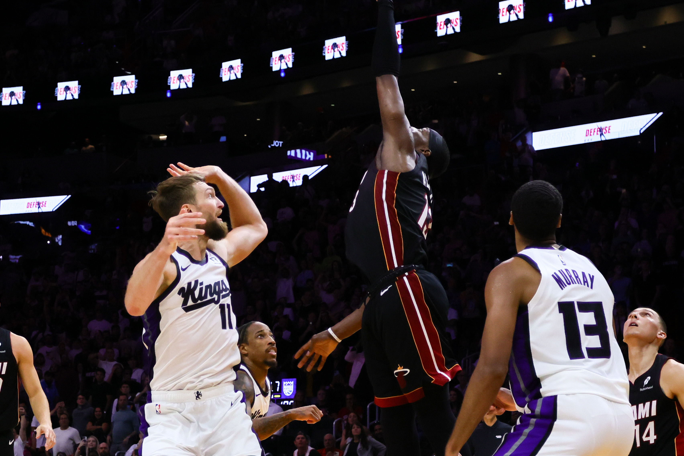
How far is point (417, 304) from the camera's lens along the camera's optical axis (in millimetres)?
6026

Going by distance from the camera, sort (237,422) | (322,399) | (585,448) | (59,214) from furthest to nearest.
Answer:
(59,214) → (322,399) → (237,422) → (585,448)

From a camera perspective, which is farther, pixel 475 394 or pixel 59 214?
pixel 59 214

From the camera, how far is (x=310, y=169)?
27560mm

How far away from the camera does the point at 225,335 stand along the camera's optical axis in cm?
566

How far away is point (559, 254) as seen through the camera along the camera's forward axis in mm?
5019

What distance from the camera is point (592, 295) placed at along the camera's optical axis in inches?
193

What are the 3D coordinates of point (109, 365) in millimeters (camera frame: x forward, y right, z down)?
(21450, -4228, 2494)

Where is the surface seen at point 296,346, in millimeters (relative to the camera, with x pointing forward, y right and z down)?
(20652, -789, 2046)

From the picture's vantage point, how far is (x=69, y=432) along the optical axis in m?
19.0

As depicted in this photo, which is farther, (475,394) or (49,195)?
(49,195)

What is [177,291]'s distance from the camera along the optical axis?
5.58 meters

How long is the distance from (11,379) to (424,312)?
131 inches

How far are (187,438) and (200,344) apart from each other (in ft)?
1.48

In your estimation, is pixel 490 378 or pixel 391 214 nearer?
pixel 490 378

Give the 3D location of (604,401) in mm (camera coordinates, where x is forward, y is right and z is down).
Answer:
(4752, 1020, 678)

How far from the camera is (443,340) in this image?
20.4 ft

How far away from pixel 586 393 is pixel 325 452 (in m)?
12.7

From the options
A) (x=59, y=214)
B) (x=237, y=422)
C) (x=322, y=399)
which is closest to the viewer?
(x=237, y=422)

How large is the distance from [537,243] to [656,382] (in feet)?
6.11

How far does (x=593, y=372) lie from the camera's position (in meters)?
4.81

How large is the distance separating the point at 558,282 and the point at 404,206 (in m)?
1.52

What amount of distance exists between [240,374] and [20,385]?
3781 millimetres
